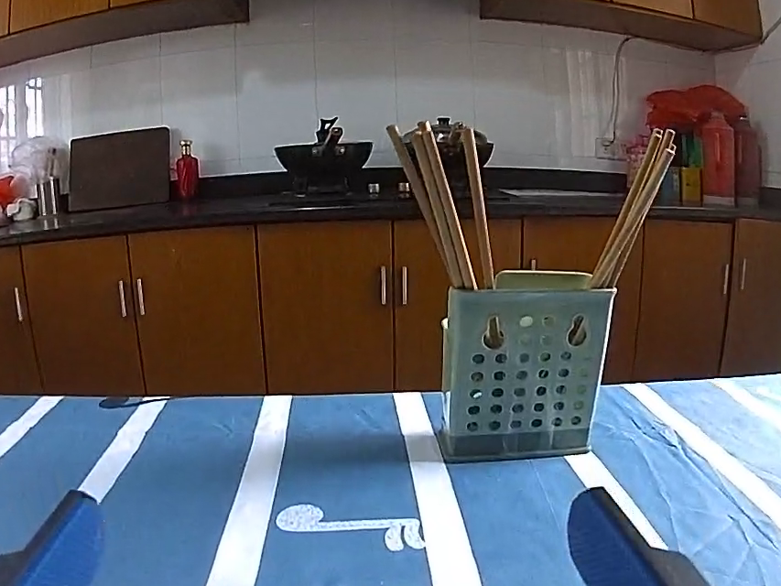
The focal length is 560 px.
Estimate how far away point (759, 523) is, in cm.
29.9
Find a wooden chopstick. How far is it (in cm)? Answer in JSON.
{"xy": [485, 254], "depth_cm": 37.1}
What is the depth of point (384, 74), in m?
1.88
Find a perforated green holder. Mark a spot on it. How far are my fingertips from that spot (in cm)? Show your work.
Where the fingertips would meet: at (337, 487), depth ≈ 13.1 cm
Perforated green holder: at (521, 385), depth ≈ 41.0 cm
Forward = object depth - fingertip depth = 41.0 - 13.1 = 27.9 cm
Right of the fingertips ≈ 13.8 cm
Down from the fingertips ≈ -0.1 cm
Distance = √(forward² + right² + down²) = √(27.9² + 13.8² + (-0.1)²) = 31.1 cm
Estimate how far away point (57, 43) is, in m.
1.69
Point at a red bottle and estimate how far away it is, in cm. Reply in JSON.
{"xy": [185, 167], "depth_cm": 188.1}
